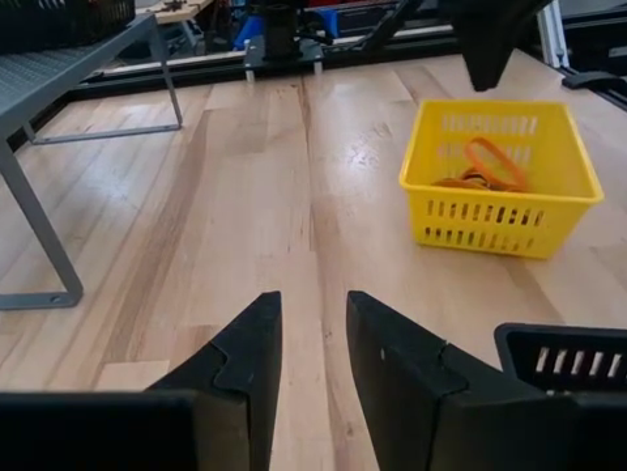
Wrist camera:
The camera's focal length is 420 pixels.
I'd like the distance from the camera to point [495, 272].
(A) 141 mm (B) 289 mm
(B) 289 mm
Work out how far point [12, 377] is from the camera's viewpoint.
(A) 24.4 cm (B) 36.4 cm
(A) 24.4 cm
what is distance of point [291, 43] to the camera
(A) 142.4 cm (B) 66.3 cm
(B) 66.3 cm
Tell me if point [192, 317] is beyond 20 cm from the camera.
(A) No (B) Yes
(B) Yes
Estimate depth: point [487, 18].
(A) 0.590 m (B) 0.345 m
(B) 0.345 m
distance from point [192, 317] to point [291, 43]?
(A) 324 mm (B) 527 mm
(B) 527 mm
